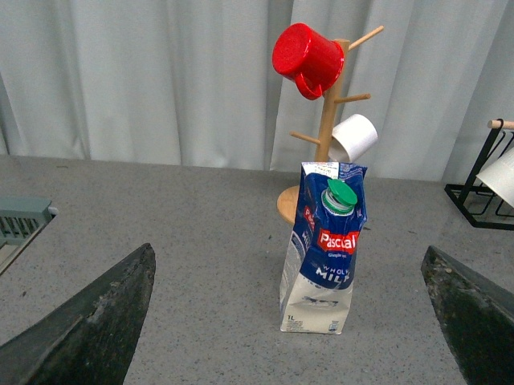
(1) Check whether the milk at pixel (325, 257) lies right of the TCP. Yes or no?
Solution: Yes
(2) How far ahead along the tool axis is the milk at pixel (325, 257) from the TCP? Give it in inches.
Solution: 5.8in from the fingertips.
